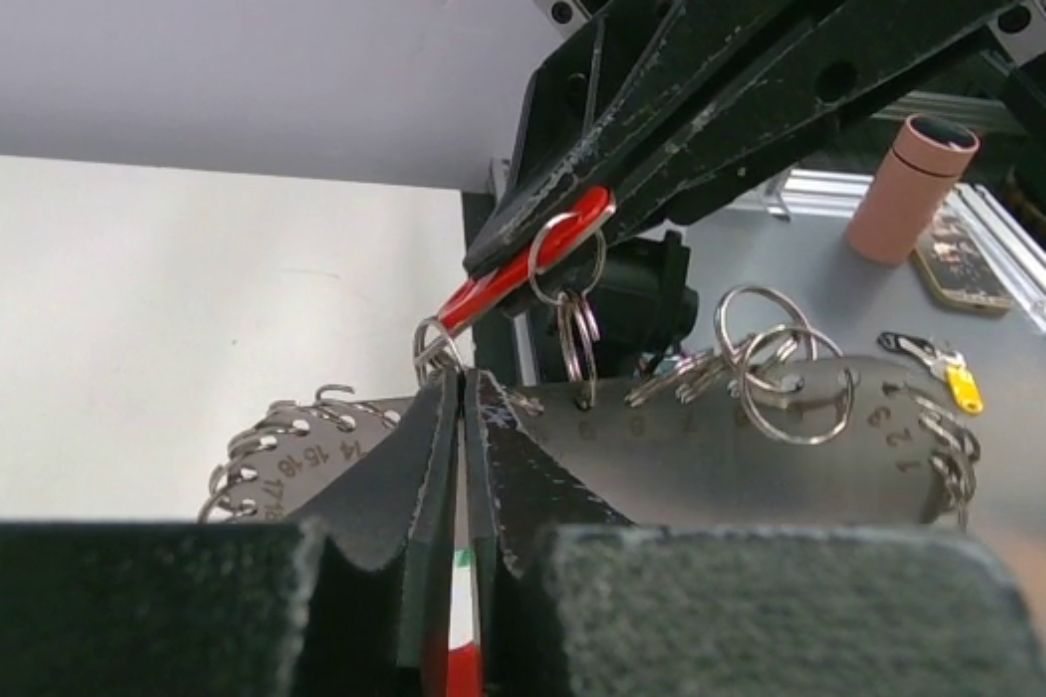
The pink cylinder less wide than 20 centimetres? yes
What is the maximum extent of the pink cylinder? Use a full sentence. Measured along its longest side, the pink cylinder is about 14.1 centimetres.
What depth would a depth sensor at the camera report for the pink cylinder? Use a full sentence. From where the picture was taken, the pink cylinder is about 69.1 centimetres away.
